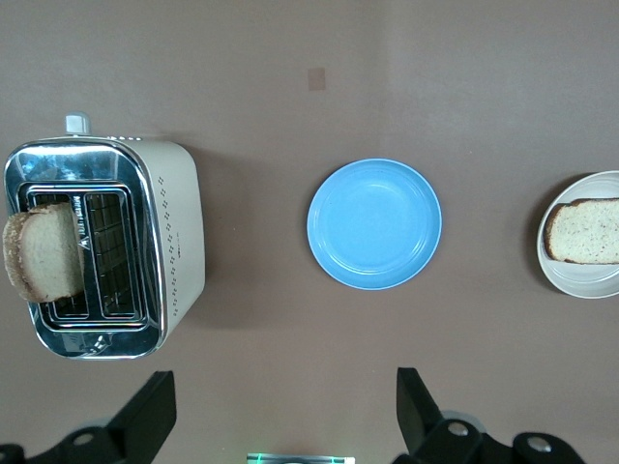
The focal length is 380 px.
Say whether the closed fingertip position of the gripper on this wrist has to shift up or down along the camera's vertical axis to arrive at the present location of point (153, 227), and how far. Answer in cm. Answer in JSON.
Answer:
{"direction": "up", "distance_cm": 7.1}

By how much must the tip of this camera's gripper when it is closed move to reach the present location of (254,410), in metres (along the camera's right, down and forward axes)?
(-0.091, 0.242, 0.487)

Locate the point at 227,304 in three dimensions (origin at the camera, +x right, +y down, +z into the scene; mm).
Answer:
(-137, 110, 605)

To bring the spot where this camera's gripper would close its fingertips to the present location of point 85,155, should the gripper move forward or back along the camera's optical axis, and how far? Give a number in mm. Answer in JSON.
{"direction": "forward", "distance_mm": 207}

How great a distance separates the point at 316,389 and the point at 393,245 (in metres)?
0.283

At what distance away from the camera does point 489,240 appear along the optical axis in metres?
0.582

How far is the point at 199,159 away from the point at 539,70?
503mm

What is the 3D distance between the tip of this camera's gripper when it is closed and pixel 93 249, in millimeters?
328

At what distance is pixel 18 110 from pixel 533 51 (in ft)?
2.414

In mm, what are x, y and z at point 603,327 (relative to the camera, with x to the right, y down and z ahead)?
(482, 151, 617)

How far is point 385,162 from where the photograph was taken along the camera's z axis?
0.535m

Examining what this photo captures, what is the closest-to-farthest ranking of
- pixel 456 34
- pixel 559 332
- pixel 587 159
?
pixel 456 34
pixel 587 159
pixel 559 332

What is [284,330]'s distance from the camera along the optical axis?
0.616 metres

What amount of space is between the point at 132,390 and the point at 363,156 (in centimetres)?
55.0

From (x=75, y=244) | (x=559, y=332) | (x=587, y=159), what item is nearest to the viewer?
(x=75, y=244)

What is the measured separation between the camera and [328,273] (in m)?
0.570

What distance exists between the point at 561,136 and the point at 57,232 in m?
0.667

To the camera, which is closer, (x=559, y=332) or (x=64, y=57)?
(x=64, y=57)

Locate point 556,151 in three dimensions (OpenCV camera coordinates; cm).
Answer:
(36.2, -12.6, 55.1)

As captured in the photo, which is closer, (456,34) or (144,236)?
(144,236)

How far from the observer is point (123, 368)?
63.1cm

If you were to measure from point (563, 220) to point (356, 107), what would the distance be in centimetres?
35.3

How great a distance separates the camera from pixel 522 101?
535 millimetres

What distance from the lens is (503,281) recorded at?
0.598 meters

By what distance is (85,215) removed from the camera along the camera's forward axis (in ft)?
1.271

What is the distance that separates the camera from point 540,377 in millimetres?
638
